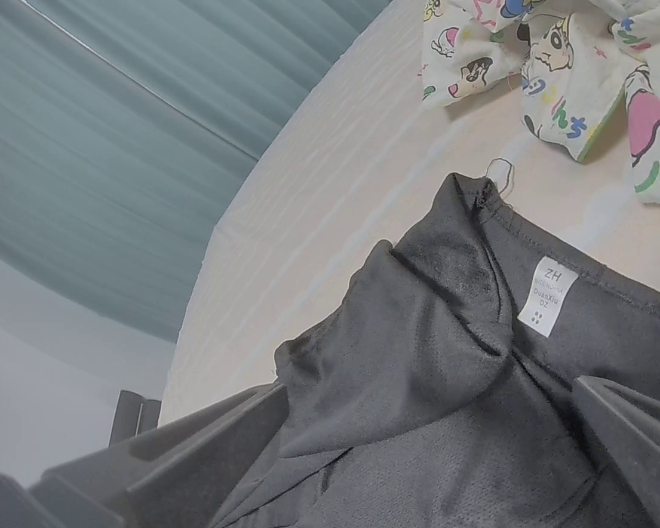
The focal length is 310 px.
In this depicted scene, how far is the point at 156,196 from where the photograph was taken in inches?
65.92

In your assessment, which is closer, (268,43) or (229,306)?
(229,306)

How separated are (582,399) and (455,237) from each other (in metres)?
0.10

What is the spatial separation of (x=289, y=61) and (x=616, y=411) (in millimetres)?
1593

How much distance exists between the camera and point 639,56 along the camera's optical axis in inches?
2.61

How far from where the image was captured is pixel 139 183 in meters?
1.61

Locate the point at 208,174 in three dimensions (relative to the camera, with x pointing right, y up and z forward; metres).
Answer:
(-0.663, 0.453, 1.624)

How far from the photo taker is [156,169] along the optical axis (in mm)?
1573

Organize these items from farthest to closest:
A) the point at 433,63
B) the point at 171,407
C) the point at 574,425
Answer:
the point at 171,407 > the point at 433,63 > the point at 574,425

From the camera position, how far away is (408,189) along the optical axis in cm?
24.3

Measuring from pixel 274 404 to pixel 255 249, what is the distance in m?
0.49

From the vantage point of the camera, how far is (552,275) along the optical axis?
0.11m

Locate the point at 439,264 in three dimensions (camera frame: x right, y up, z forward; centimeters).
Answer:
(5.9, -0.1, 16.2)

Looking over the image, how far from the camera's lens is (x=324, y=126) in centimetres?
59.7

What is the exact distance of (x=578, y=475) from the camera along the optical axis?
0.222 ft

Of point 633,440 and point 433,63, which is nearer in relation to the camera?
point 633,440

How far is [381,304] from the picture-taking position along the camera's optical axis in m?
0.18

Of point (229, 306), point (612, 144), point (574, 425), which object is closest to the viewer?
point (574, 425)

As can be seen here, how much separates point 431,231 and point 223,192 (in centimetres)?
169.8

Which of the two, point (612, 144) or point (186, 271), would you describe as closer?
point (612, 144)

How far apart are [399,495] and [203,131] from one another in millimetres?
1682

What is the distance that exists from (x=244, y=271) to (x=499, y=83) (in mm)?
497

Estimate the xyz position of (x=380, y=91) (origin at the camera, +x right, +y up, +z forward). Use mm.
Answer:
(65, 257, 419)
